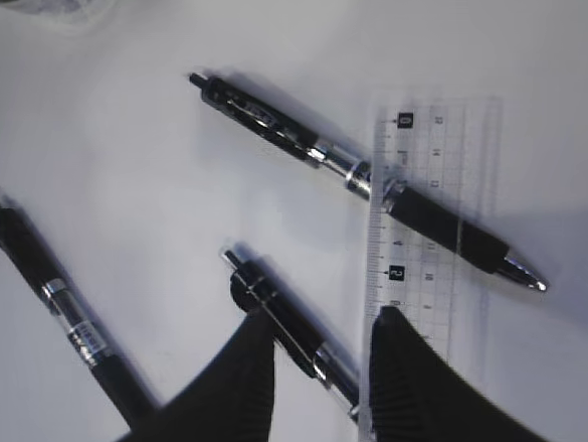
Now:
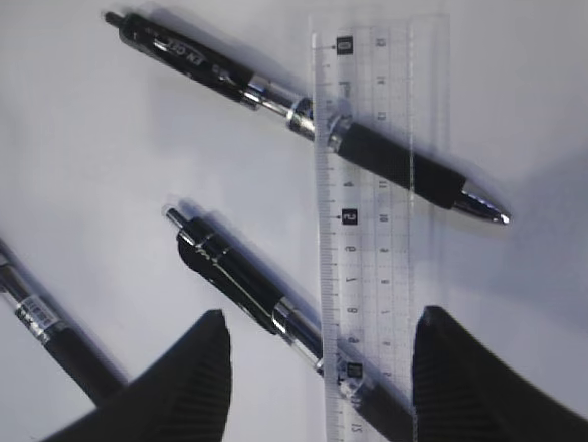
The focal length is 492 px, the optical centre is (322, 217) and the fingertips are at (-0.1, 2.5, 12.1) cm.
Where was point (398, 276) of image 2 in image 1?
[439, 332]
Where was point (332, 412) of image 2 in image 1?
out of view
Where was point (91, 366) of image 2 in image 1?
[132, 392]
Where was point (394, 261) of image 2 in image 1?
[436, 318]
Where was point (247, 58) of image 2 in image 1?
[313, 123]
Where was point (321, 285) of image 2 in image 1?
[363, 335]
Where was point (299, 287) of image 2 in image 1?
[340, 335]
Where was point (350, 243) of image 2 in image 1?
[395, 297]
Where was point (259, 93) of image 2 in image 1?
[323, 154]
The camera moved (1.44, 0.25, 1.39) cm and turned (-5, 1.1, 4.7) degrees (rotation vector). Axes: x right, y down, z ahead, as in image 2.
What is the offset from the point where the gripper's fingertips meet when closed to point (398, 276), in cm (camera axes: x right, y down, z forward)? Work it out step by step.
In image 1: (439, 332)
Lens distortion: small
With the camera's turn undone = (439, 332) rotated by (5, -1.1, -4.7) degrees = (434, 278)
Parallax in x = 434 - 398 = 36 px
Pixels from centre = 434 - 322 = 112 px
Depth = (focal length * move right - pixels from centre * move ahead) / parallax = (492 * 1.44 - 112 * 1.39) / 36 = (708.48 - 155.68) / 36 = 552.8 / 36 = 15.4 cm
Right of the camera = (x - centre x) * depth / focal length = (398 - 322) * 15.4 / 492 = 2.4 cm
Down from the camera = (y - centre y) * depth / focal length = (276 - 217) * 15.4 / 492 = 1.8 cm
From the fingertips = (right, down, depth) - fingertips = (2.4, 1.8, 15.4) - (-0.1, 2.5, 12.1) = (2.5, -0.7, 3.3) cm
Would closing now pinch that exact spot? no
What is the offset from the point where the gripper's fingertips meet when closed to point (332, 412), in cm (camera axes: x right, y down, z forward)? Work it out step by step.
In image 1: out of view, so can't triangulate
Depth by eye ~ 16.7 cm
Right of the camera = (x - centre x) * depth / focal length = (332 - 322) * 16.7 / 492 = 0.3 cm
Down from the camera = (y - centre y) * depth / focal length = (412 - 217) * 16.7 / 492 = 6.6 cm
From the fingertips = (right, down, depth) - fingertips = (0.3, 6.6, 16.7) - (-0.1, 2.5, 12.1) = (0.4, 4.1, 4.6) cm
Would closing now pinch that exact spot? no
